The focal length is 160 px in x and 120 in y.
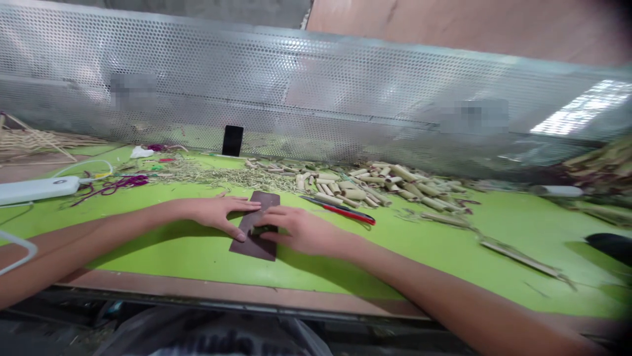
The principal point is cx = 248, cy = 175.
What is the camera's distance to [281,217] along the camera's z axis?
0.846 feet

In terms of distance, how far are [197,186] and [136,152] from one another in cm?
30.7

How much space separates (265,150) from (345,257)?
0.708 meters

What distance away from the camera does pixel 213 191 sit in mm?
419

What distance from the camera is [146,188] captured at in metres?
0.395

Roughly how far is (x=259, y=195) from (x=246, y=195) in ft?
0.114

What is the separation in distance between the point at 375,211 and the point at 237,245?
384mm

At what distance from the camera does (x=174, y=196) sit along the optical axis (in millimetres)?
381

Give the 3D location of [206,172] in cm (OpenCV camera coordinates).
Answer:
(-13.7, -1.5, 51.5)

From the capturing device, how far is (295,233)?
0.238m

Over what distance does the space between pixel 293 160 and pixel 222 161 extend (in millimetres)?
338

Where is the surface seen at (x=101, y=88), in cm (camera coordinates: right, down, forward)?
(-60.4, -47.5, 64.8)

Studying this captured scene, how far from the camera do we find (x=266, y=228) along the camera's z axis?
0.944 ft

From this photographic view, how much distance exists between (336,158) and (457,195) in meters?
0.433

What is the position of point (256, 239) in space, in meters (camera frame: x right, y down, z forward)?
(0.016, 0.152, 0.282)

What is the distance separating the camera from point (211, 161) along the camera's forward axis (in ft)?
2.009

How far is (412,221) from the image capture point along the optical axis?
0.390m

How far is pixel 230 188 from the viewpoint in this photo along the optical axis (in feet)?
1.451
